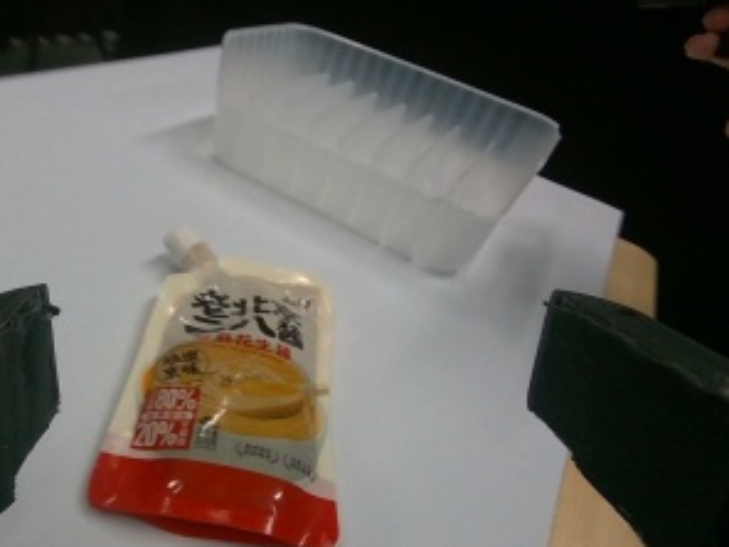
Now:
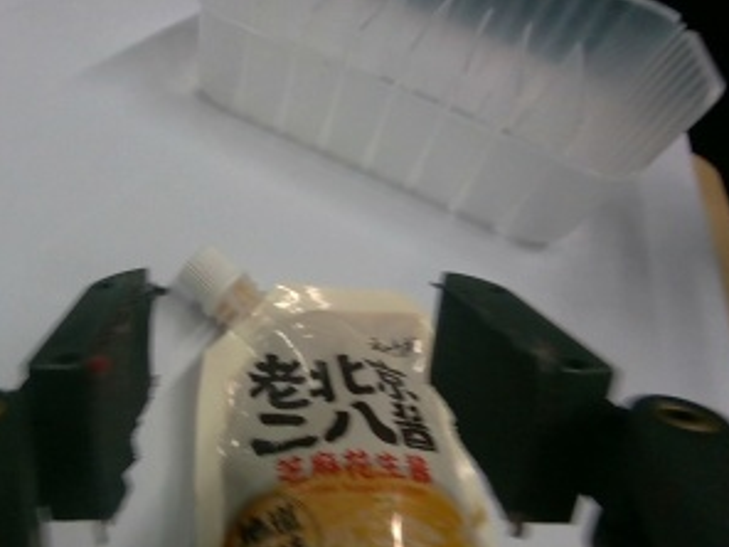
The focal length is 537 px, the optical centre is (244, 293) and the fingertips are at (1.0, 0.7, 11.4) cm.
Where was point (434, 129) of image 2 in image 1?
[362, 184]
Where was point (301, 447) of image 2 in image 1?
[214, 331]
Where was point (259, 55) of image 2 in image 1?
[250, 132]
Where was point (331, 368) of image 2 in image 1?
[248, 301]
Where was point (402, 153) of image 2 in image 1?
[343, 202]
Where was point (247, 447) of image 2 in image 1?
[181, 327]
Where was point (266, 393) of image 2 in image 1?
[202, 307]
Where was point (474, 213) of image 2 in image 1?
[397, 248]
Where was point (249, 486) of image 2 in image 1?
[176, 342]
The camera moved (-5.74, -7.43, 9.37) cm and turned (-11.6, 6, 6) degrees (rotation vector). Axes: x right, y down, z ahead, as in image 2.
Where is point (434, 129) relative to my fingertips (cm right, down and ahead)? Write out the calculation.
Same point in image 1: (362, 184)
Lens distortion: small
With the camera's turn undone = (362, 184) rotated by (11.6, -6, -6) degrees = (291, 58)
Parallax in x = 291 − 434 = -143 px
Pixels from centre = 291 − 244 = 47 px
Depth = (focal length × move right − pixels from centre × move ahead) ÷ parallax = (537 × (-5.74) − 47 × 9.37) ÷ (-143) = (-3082.38 − 440.39) ÷ (-143) = -3522.77 ÷ (-143) = 24.6 cm
Right of the camera = (x − centre x) × depth ÷ focal length = (434 − 244) × 24.6 ÷ 537 = 8.7 cm
Down from the camera = (y − centre y) × depth ÷ focal length = (129 − 293) × 24.6 ÷ 537 = -7.5 cm
Offset = (right, down, depth) − fingertips = (8.7, -7.5, 24.6) − (1.0, 0.7, 11.4) = (7.7, -8.2, 13.2) cm
Would the fingertips close on that exact spot? no
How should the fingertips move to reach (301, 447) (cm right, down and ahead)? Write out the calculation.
Same point in image 1: (214, 331)
Lens distortion: small
With the camera's turn undone = (214, 331) rotated by (11.6, -6, -6) degrees = (155, 228)
Parallax in y = 228 − 447 = -219 px
Pixels from centre = 228 − 293 = -65 px
Depth = (focal length × move down − pixels from centre × move ahead) ÷ parallax = (537 × (-7.43) − (-65) × 9.37) ÷ (-219) = (-3989.91 − (-609.05)) ÷ (-219) = -3380.86 ÷ (-219) = 15.4 cm
Right of the camera = (x − centre x) × depth ÷ focal length = (301 − 244) × 15.4 ÷ 537 = 1.6 cm
Down from the camera = (y − centre y) × depth ÷ focal length = (447 − 293) × 15.4 ÷ 537 = 4.4 cm
Offset = (right, down, depth) − fingertips = (1.6, 4.4, 15.4) − (1.0, 0.7, 11.4) = (0.6, 3.7, 4.0) cm
Would the fingertips close on that exact spot? no
